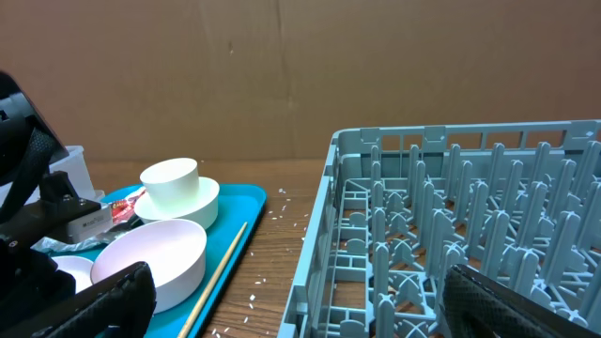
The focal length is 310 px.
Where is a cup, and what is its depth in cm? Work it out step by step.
Position in the image: (170, 177)
Edges: (149, 198), (197, 175)
Span in pixels = √((197 − 149)² + (198 − 175)²) = 53 px
Actual span ≈ 6.9 cm
Depth = focal length × actual span ÷ span in pixels = 310 × 6.9 ÷ 53 = 40.4 cm
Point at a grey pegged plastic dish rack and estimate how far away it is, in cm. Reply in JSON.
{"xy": [520, 234], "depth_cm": 33.0}
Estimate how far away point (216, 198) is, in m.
0.431
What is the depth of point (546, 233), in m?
0.345
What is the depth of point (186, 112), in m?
0.647
